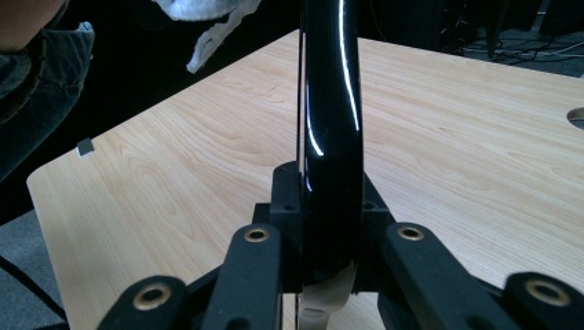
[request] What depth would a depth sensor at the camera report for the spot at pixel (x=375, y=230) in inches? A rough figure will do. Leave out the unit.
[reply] 3
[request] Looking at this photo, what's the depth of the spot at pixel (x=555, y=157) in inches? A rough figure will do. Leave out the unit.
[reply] 12
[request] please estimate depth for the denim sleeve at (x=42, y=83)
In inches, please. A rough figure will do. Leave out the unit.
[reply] 7
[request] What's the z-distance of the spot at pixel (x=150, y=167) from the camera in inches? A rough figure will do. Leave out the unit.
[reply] 16
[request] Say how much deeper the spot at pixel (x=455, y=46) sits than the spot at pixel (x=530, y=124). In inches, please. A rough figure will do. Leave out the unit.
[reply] 51
